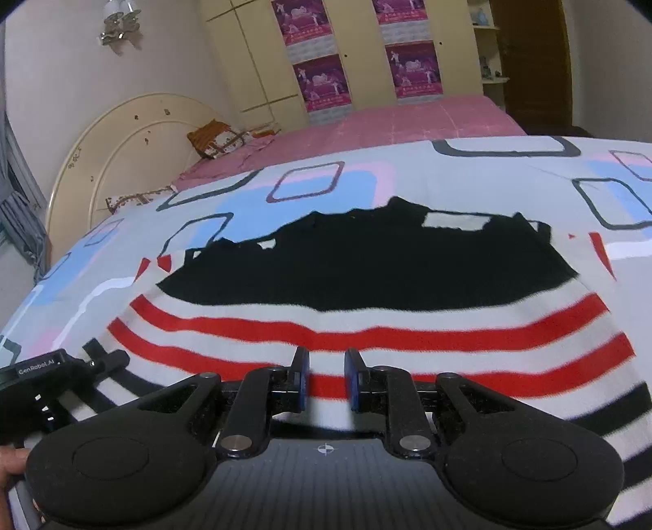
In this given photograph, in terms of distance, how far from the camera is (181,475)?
4.2 centimetres

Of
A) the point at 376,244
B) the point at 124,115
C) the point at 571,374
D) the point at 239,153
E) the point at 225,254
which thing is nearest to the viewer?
the point at 571,374

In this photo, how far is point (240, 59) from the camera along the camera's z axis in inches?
77.71

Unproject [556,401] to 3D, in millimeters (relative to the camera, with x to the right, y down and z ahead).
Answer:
(125, 65, 122)

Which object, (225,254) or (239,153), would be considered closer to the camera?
(225,254)

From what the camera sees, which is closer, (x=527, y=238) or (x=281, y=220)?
(x=527, y=238)

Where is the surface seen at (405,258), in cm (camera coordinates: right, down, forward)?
(6.3, -2.0, 24.2)

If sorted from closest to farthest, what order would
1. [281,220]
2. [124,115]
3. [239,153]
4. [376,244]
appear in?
[376,244] < [281,220] < [124,115] < [239,153]

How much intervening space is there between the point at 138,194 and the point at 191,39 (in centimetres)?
147.8

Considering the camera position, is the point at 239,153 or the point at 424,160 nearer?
the point at 424,160

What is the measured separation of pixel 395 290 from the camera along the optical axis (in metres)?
0.22

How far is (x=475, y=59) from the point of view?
167.6 centimetres

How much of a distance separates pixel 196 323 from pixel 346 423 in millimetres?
165

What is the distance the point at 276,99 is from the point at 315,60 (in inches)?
18.95

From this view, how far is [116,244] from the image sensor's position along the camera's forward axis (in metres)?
0.52

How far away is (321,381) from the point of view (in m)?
0.16

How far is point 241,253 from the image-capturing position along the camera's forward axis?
31.9 centimetres

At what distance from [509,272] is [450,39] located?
2457 mm

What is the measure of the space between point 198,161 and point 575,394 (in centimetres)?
213.9

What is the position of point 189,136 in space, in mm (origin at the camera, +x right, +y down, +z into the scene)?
(-909, -960, 1692)

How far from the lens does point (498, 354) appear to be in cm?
15.6

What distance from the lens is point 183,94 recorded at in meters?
1.62

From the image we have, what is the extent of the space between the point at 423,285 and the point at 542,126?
10.627 ft
